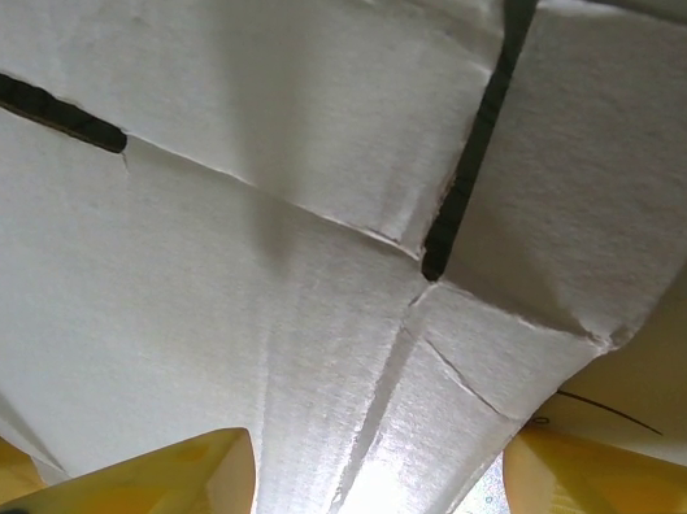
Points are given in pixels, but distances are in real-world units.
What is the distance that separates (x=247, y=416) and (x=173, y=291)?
4.0 cm

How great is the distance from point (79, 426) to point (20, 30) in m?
0.149

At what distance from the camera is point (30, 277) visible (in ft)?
0.433

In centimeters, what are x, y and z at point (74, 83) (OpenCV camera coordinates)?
(-4.3, -2.8, 8.3)

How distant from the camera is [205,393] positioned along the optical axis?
0.129 metres

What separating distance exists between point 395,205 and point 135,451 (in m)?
0.153

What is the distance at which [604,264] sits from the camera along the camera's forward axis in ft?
0.193

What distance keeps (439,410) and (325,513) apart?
0.247 feet

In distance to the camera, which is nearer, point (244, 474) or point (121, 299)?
point (244, 474)

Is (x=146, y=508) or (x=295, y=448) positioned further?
(x=295, y=448)

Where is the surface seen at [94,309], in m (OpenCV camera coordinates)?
(-0.061, 0.013, 0.128)

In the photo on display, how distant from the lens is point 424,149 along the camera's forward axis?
6.2 cm

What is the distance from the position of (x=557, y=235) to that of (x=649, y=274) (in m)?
0.011

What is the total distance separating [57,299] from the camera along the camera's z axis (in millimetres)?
133

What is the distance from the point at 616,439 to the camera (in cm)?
7.7

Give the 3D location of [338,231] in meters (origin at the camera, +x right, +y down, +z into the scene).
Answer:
(-0.001, -0.004, 0.077)

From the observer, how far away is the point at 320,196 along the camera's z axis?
7.5 centimetres

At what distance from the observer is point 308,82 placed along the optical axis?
0.064m

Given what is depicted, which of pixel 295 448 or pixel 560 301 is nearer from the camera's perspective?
pixel 560 301

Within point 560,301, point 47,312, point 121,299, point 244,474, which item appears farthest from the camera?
point 47,312

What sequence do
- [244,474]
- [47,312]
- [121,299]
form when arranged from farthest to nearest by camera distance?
[47,312]
[121,299]
[244,474]

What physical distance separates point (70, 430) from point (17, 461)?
0.070 m

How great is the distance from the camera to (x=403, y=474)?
11.3 centimetres
